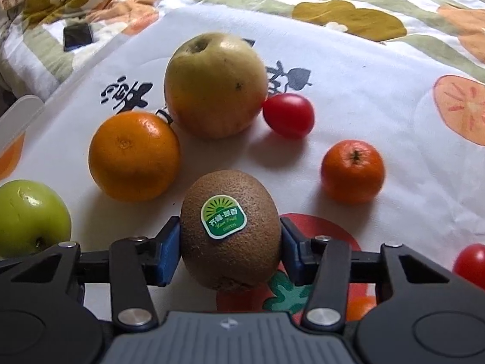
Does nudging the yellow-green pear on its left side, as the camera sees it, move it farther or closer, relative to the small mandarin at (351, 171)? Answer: Closer
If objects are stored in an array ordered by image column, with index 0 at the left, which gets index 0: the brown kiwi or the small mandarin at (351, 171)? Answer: The brown kiwi
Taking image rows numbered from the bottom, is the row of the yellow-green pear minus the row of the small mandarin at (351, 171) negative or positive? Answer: Positive
